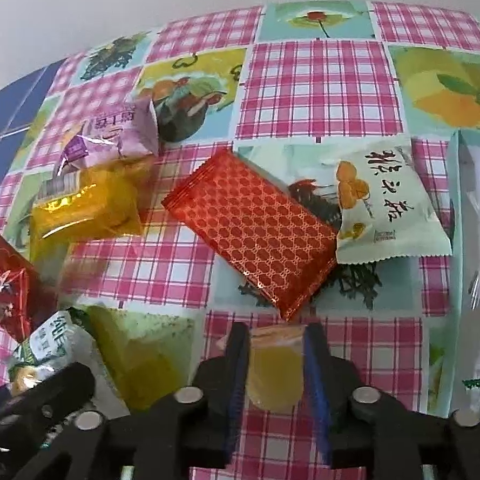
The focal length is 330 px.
1. Switching this landscape shot to portrait by rotating it 90 degrees to the right, is the red packet near <250, 223> below or above the pale green packet near <388, 213>?
[A] below
[B] above
[B] above
2. Suppose the red packet near <250, 223> is centered in the frame; which way should the camera turn to center the pale green packet near <388, 213> instead, right or left?
[A] left
[B] right
[B] right
